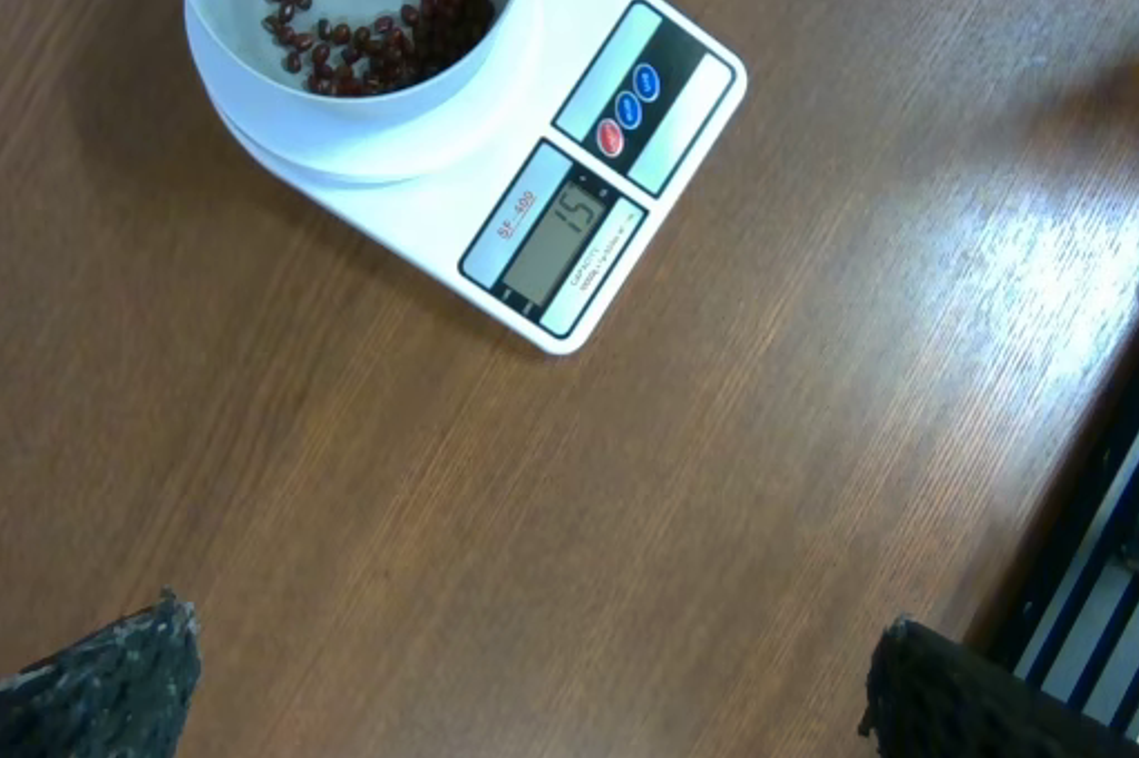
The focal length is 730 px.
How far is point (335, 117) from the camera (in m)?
0.28
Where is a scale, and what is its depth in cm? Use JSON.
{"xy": [516, 186], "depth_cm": 30.4}
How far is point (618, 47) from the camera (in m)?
0.31
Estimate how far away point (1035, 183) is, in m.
0.33
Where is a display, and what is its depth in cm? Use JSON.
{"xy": [576, 210], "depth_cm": 30.8}
